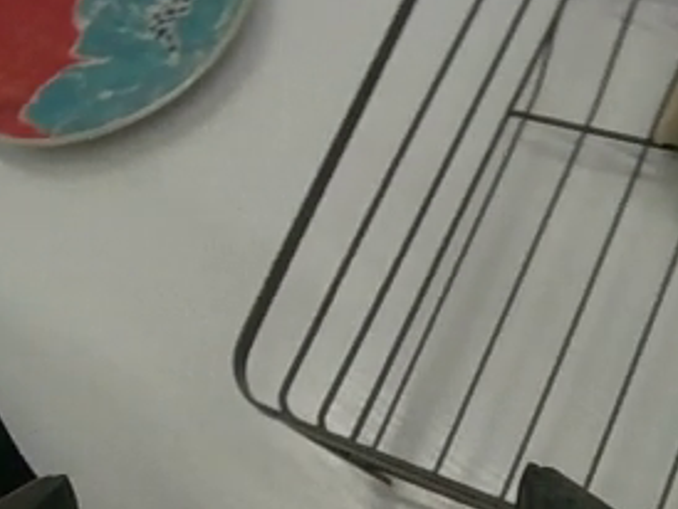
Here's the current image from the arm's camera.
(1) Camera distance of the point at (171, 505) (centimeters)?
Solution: 45.6 cm
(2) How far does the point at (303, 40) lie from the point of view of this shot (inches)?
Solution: 23.1 in
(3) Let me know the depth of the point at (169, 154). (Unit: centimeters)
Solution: 57.1 cm
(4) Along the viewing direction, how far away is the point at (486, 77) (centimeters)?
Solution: 52.8 cm
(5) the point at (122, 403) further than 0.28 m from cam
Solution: yes
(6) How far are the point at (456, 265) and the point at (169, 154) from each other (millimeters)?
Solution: 190 mm
